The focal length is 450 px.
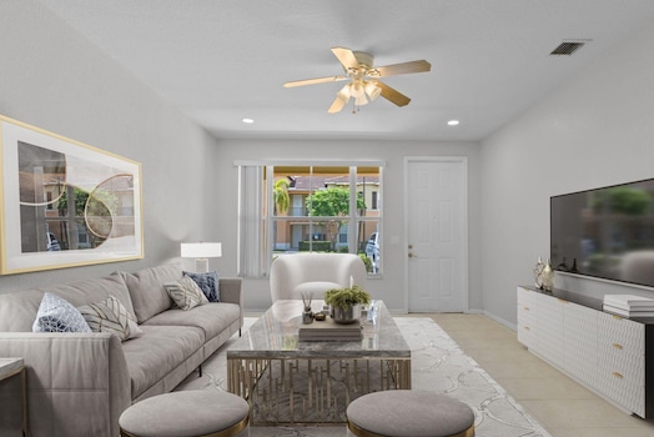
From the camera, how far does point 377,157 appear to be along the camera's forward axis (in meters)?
6.55

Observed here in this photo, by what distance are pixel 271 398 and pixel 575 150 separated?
3.23 meters

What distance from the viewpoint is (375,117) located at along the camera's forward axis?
5.35m

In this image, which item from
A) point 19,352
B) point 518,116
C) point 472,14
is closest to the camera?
point 19,352

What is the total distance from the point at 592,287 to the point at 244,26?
3.33m

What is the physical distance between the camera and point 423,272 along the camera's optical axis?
6535mm

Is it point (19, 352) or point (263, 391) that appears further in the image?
point (263, 391)

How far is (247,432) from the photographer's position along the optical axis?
6.17 feet

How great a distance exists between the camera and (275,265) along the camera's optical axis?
5662 mm

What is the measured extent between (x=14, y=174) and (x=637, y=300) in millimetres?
3849

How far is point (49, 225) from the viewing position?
299 cm

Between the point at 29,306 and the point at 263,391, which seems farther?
the point at 263,391

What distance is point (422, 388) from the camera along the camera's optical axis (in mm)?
3147

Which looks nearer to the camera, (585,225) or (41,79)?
(41,79)

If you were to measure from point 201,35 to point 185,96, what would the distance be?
154cm

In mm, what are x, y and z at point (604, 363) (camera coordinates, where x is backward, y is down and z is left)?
(-2883, 972, -1856)

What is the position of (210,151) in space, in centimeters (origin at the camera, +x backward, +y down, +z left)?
(-634, -93, 162)

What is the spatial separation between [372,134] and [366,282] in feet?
6.86

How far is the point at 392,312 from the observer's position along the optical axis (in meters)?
6.40

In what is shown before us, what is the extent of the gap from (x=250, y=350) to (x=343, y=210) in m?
4.32

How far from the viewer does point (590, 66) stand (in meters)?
3.58

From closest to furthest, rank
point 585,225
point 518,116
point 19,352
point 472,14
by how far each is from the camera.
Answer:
point 19,352 < point 472,14 < point 585,225 < point 518,116

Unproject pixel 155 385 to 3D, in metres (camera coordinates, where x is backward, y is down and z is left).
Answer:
(-2.63, 0.97, 0.99)
